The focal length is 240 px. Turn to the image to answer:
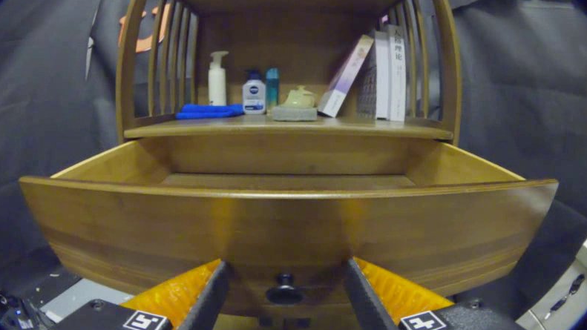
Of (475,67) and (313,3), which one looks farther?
(475,67)

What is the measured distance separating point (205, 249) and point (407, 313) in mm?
123

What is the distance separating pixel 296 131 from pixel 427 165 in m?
0.238

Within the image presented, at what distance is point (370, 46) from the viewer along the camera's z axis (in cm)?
45.6

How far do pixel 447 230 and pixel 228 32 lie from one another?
2.354ft

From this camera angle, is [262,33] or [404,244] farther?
[262,33]

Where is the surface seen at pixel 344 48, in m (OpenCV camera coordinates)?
(0.148, -0.383, 0.597)

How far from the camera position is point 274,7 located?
1.736 feet

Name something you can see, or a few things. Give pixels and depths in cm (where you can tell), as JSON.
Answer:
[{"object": "blue cloth", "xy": [208, 111], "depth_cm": 50.2}, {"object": "cabinet", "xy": [289, 129], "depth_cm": 32.1}, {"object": "drawer", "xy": [282, 225], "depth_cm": 13.0}, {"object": "knob", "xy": [283, 289]}, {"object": "countertop", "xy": [401, 130], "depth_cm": 32.5}]

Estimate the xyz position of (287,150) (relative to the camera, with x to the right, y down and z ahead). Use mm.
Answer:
(-11, -29, 434)

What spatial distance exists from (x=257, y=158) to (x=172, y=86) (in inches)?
11.34

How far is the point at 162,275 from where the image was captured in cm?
14.5

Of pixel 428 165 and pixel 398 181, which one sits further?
pixel 398 181

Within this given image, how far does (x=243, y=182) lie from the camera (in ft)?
1.388

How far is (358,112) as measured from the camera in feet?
2.065

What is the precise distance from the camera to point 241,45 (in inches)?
23.06

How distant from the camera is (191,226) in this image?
0.129 m

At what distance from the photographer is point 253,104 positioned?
0.607 m
